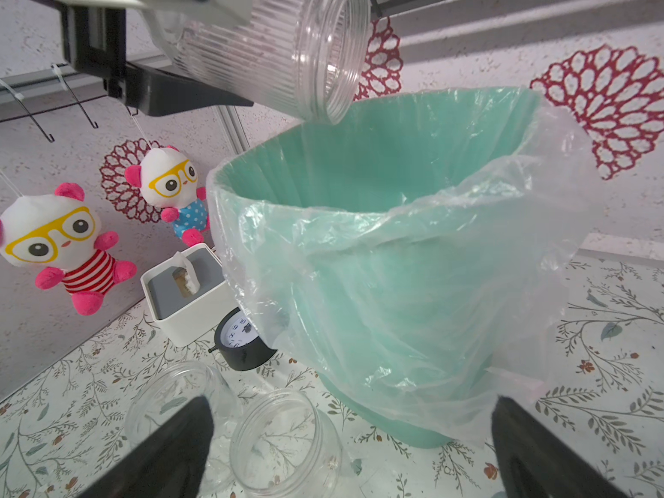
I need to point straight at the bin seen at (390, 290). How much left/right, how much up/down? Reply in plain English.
Depth aside, aligning with the bin needs a move of 1.7 cm to the right and 1.0 cm up.

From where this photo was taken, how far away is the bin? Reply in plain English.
From the lens, the bin is about 13.8 cm away.

